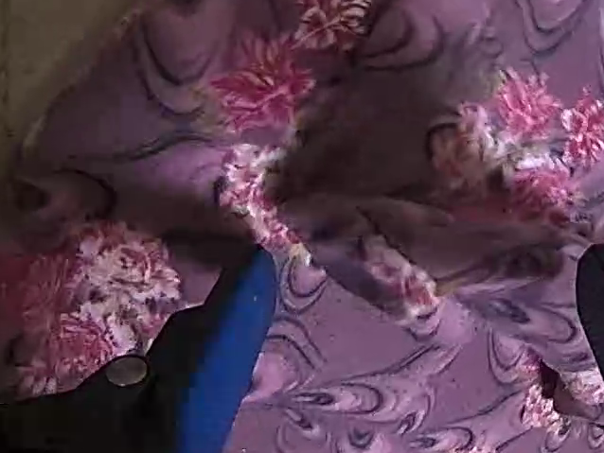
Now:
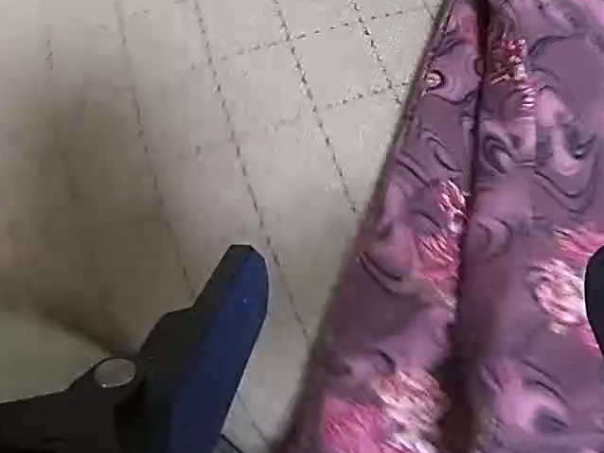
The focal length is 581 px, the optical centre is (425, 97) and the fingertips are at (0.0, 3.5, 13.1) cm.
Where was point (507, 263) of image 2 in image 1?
[418, 84]
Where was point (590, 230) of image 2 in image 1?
[539, 85]
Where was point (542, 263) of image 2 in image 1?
[461, 105]
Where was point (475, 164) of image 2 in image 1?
out of view
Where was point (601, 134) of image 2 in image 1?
out of view
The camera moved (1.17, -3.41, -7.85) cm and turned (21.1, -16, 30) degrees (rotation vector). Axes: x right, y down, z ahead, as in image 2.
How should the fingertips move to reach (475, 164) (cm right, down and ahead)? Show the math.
In image 1: out of view, so can't triangulate
Depth by eye ≈ 22.3 cm
Right of the camera = (x − centre x) × depth / focal length = (475 − 425) × 22.3 / 581 = 1.9 cm
Down from the camera = (y − centre y) × depth / focal length = (164 − 97) × 22.3 / 581 = 2.6 cm
From the fingertips = (right, down, depth) − fingertips = (1.9, 2.6, 22.3) − (0.0, 3.5, 13.1) = (1.9, -0.9, 9.2) cm
Between the fingers? no
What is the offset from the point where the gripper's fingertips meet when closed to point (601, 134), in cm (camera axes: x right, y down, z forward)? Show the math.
In image 1: out of view, so can't triangulate
Depth by eye ≈ 24.2 cm
Right of the camera ≈ 7.6 cm
Down from the camera ≈ 1.6 cm
From the fingertips = (right, down, depth) − fingertips = (7.6, 1.6, 24.2) − (0.0, 3.5, 13.1) = (7.6, -1.9, 11.1) cm
Between the fingers? no
